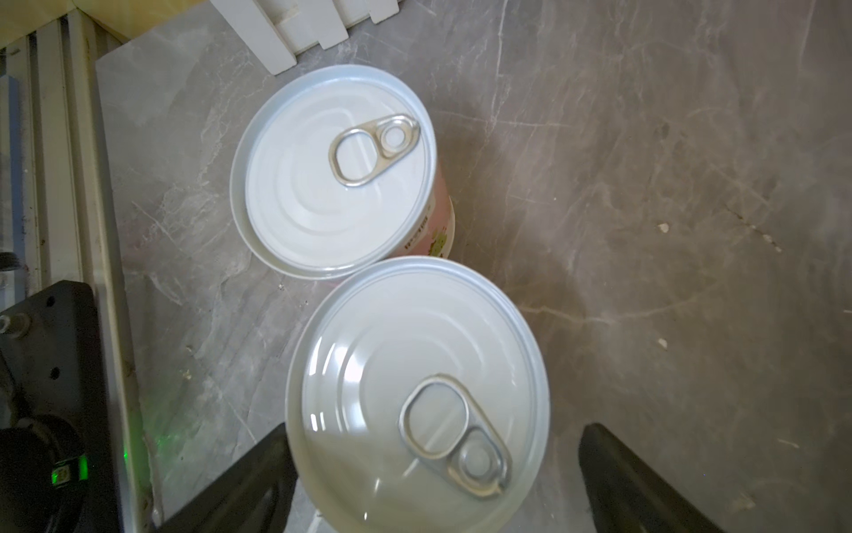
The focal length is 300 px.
Moving straight along its axis, the tool tip reaches the level of the pink-labelled can located at <341, 198> after 3.8 cm.
The end effector points straight at the pink-labelled can located at <341, 198> after shifting 3.2 cm left and 6.2 cm up.
